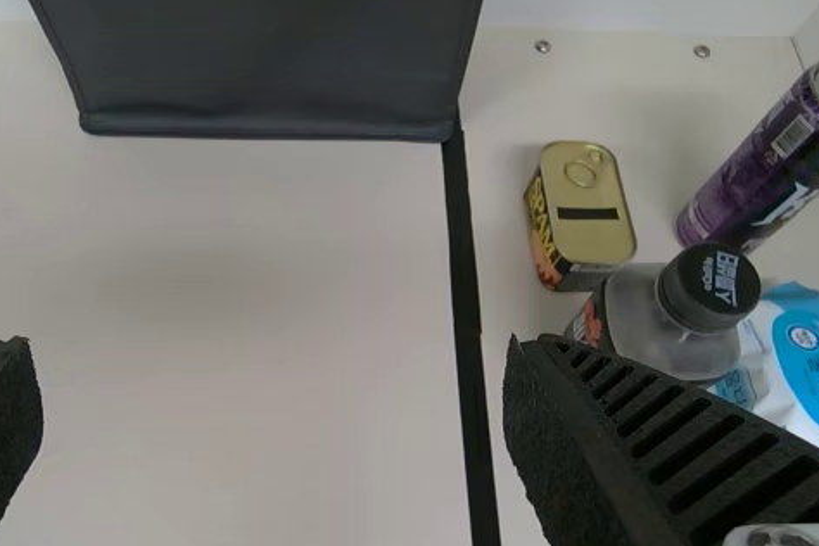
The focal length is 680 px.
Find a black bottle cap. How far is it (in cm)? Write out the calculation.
Position in the image: (709, 287)
Edge pixels: (679, 254), (739, 321)
Span in the image = sqrt((739 - 679)**2 + (321 - 254)**2) = 90 px
Real span ~ 3.9 cm
Distance = focal length * real span / span in the image = 680 * 3.9 / 90 = 29.5 cm
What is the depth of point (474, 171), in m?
0.534
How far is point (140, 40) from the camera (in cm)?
46.6
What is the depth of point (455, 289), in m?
0.490
